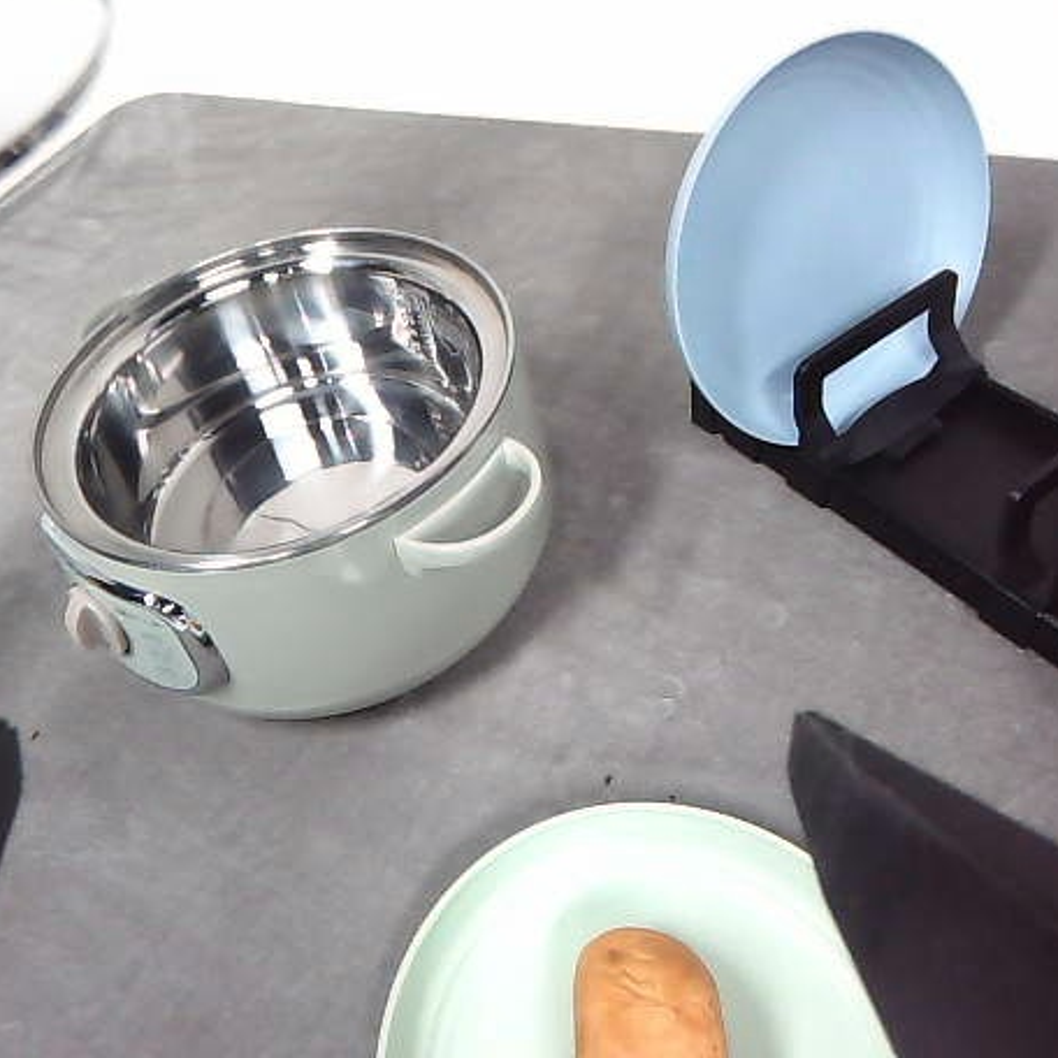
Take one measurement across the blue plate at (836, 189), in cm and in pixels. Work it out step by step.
Actual size ≈ 19.2 cm
Edges: (676, 338), (971, 113)
Size in pixels = √((971 − 676)² + (338 − 113)²) = 371 px
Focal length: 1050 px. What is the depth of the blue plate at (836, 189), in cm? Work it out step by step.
Distance = focal length × actual size ÷ size in pixels = 1050 × 19.2 ÷ 371 = 54.3 cm
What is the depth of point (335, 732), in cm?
51.7
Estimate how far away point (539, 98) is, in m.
0.873
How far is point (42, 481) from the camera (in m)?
0.489
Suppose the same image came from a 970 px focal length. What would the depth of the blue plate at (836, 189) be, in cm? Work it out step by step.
Distance = focal length × actual size ÷ size in pixels = 970 × 19.2 ÷ 371 = 50.2 cm
